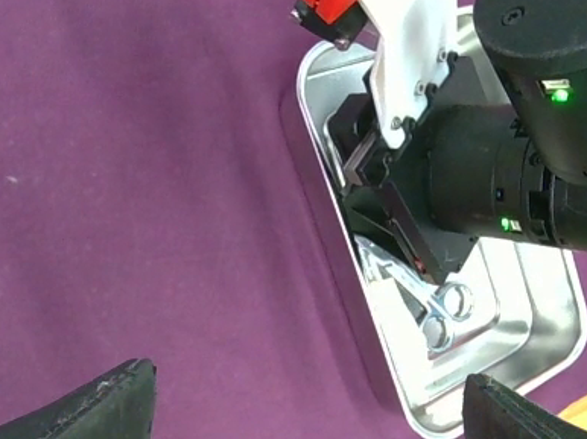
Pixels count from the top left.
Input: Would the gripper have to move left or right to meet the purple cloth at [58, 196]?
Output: The purple cloth? left.
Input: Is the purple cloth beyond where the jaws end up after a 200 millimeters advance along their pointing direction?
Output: No
